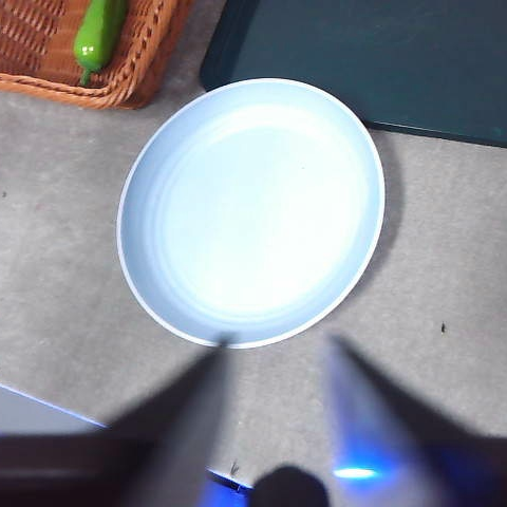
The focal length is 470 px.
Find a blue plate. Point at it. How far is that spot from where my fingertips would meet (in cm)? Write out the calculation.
Where the fingertips would meet: pixel (284, 366), depth ~ 12.3 cm
Blue plate: pixel (252, 211), depth ~ 36.0 cm
Forward = object depth - fingertip depth = 36.0 - 12.3 = 23.7 cm
Right of the fingertips ~ -2.2 cm
Down from the fingertips ~ -6.0 cm
Distance = sqrt(forward**2 + right**2 + down**2) = sqrt(23.7**2 + (-2.2)**2 + (-6.0)**2) = 24.5 cm
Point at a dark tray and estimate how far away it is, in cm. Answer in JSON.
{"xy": [399, 63], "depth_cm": 35.2}
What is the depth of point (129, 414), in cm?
8.6
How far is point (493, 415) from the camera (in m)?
0.281
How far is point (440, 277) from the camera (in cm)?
31.0
